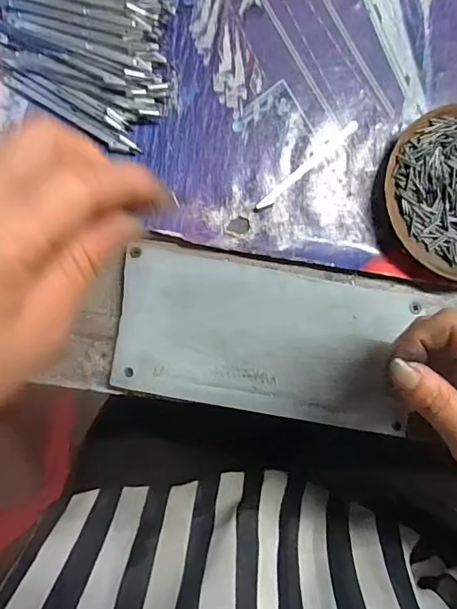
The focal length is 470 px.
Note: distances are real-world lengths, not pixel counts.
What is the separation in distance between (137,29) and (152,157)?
7.5cm

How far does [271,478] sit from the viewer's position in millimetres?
381

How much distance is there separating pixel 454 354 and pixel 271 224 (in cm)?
13.9

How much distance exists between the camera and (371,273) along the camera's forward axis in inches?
12.64

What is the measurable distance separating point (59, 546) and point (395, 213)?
1.029ft

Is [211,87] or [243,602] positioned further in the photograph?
[211,87]

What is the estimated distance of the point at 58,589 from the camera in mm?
275

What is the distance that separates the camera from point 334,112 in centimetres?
32.1

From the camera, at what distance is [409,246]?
308 mm

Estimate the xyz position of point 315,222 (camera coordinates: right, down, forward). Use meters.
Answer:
(0.059, -0.056, 0.317)

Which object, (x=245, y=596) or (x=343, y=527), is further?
(x=343, y=527)

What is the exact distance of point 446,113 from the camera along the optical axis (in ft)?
1.026

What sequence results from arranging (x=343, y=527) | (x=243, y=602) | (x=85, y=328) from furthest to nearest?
(x=343, y=527)
(x=85, y=328)
(x=243, y=602)

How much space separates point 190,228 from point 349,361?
137 mm

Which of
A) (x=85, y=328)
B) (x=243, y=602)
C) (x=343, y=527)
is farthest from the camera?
(x=343, y=527)

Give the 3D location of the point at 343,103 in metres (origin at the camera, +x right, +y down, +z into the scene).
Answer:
(0.079, -0.139, 0.321)

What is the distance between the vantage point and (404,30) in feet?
1.071

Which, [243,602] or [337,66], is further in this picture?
[337,66]

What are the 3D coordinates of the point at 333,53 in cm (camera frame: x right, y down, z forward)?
(7.3, -17.4, 32.3)

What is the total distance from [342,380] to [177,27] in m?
0.262

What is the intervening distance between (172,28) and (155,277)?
170 mm

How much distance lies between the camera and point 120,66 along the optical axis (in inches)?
11.49

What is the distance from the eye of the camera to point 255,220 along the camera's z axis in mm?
314
